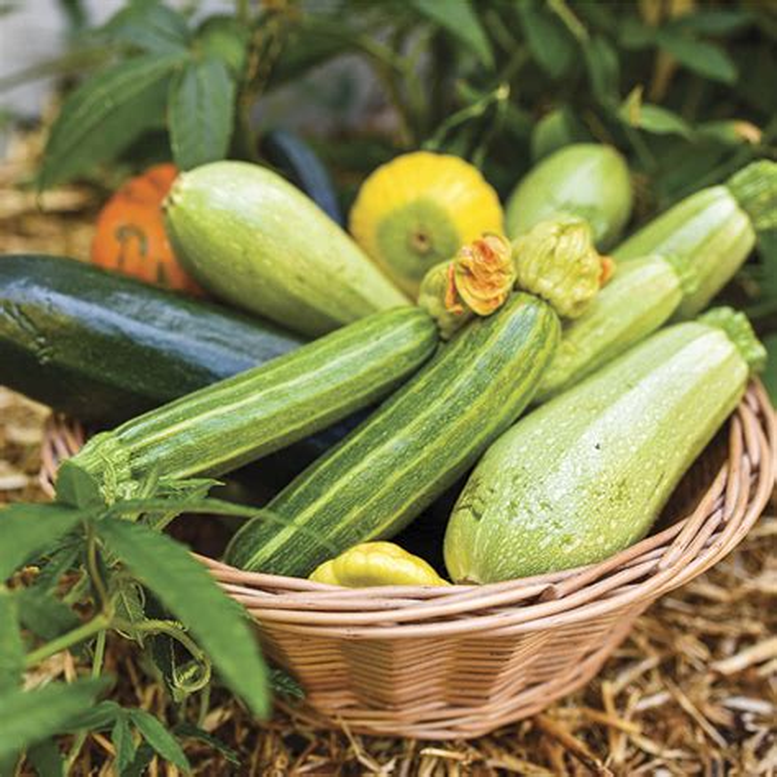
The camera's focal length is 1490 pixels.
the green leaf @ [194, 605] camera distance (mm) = 541
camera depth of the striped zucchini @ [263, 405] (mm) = 730
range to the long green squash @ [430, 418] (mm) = 730
